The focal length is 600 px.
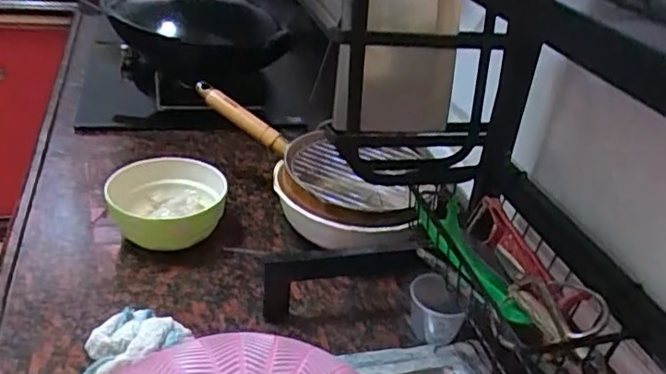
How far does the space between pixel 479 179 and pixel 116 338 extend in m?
0.421

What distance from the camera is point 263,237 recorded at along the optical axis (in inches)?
34.73

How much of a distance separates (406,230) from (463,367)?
0.175 m

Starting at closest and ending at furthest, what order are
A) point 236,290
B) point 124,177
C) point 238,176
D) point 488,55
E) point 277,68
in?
point 488,55
point 236,290
point 124,177
point 238,176
point 277,68

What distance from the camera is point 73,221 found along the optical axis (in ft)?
2.731

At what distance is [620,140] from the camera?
2.184ft

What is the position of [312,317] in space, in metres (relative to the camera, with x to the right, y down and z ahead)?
(-0.024, 0.154, 0.702)

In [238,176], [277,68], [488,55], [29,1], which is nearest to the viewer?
[488,55]

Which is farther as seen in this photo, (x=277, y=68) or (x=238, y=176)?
(x=277, y=68)

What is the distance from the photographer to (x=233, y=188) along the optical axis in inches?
37.46

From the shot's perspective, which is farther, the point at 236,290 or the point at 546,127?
the point at 236,290

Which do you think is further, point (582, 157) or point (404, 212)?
point (404, 212)

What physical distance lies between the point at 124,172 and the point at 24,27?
1270mm

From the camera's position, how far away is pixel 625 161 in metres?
0.670

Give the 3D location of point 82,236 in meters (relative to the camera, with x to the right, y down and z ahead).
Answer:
(-0.339, 0.067, 0.805)

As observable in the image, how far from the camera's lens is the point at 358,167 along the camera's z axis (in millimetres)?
621

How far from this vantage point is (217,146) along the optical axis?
1.040 meters

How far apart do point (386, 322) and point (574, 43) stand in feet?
1.234

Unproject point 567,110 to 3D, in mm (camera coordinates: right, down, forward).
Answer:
(258, -85, 656)

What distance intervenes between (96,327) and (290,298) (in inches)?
8.67

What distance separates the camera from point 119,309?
2.230ft

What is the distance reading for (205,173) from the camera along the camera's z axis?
33.44 inches

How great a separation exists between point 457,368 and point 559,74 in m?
0.342
